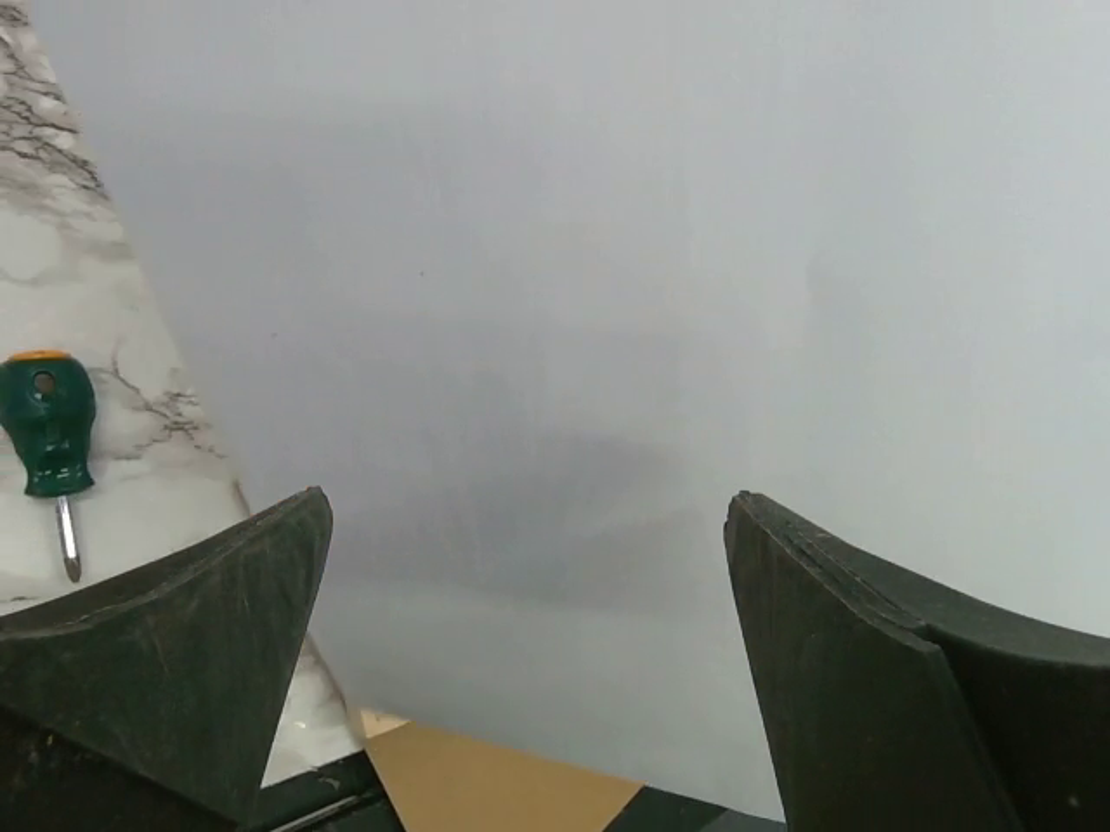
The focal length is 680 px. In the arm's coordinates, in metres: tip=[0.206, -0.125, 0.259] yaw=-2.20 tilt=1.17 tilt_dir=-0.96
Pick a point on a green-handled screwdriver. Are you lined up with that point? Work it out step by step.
Green-handled screwdriver: pixel (47, 403)
Going straight down, the gripper lands at: (253, 535)
Gap right in the picture ≈ -0.091 m
Gap up in the picture ≈ 0.052 m
Picture right, in the arm's axes = (cos(yaw), sin(yaw)) = (cos(-2.20), sin(-2.20)) = (-0.589, -0.808)
Picture up, in the arm's axes = (-sin(yaw), cos(yaw)) = (0.808, -0.589)
Move = gap right · picture right + gap up · picture up = -0.091 · (-0.589, -0.808) + 0.052 · (0.808, -0.589) = (0.096, 0.043) m
New position = tip + move = (0.206, -0.125) + (0.096, 0.043) = (0.302, -0.082) m
Distance to move = √(0.096² + 0.043²) = 0.105 m
Lined up (within 0.02 m)? 0.105 ≥ 0.02, so no
